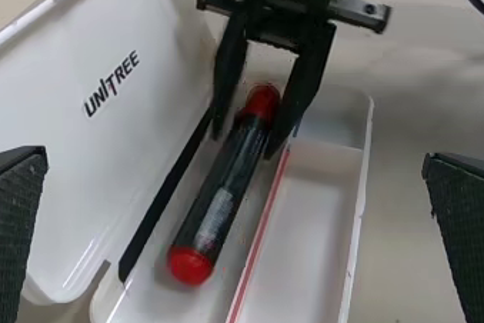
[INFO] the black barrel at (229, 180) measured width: 1.8 centimetres
